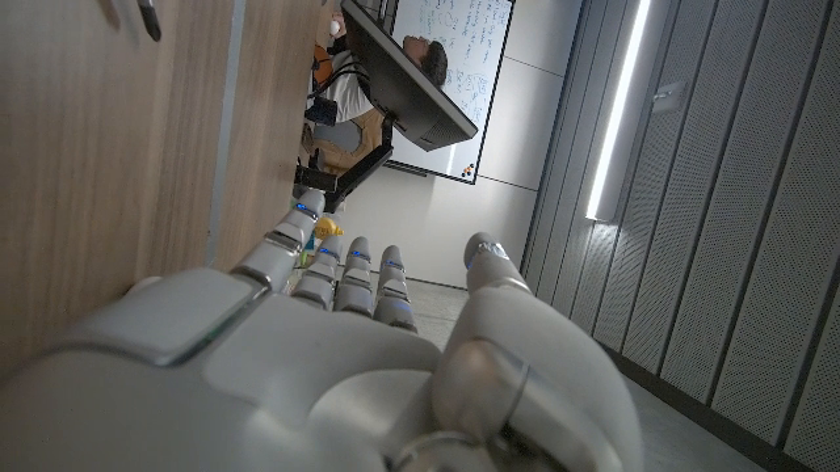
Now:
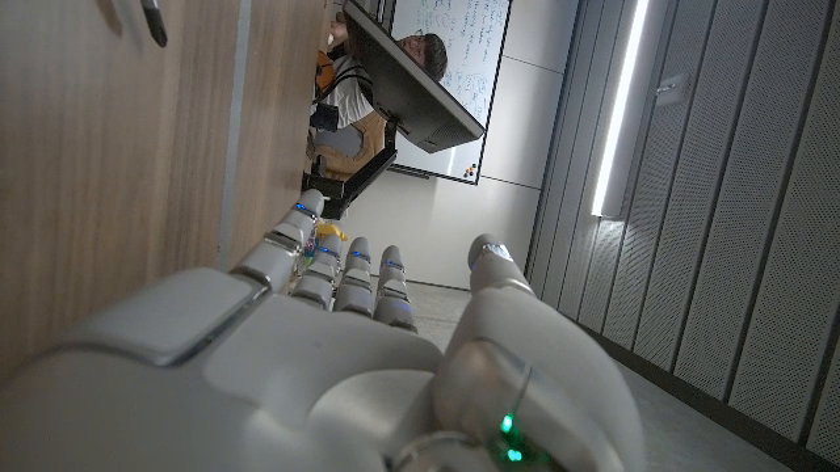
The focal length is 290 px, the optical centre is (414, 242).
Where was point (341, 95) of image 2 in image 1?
[340, 90]
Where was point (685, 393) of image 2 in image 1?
[670, 396]
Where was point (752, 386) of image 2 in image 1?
[734, 390]
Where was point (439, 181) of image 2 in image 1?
[436, 179]
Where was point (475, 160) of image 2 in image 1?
[473, 160]
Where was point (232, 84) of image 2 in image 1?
[225, 77]
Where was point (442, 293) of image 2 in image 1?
[438, 290]
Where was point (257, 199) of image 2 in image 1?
[249, 188]
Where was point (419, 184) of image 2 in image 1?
[417, 181]
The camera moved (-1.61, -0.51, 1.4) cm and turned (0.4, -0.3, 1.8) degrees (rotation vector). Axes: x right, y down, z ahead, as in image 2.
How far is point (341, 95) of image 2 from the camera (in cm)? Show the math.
Same point in image 1: (340, 90)
Lens distortion: small, but non-square pixels can throw off triangulation
Depth by eye ~ 147.2 cm
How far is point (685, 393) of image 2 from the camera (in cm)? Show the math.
Same point in image 1: (670, 396)
Lens distortion: small, but non-square pixels can throw off triangulation
Depth by eye ~ 122.5 cm
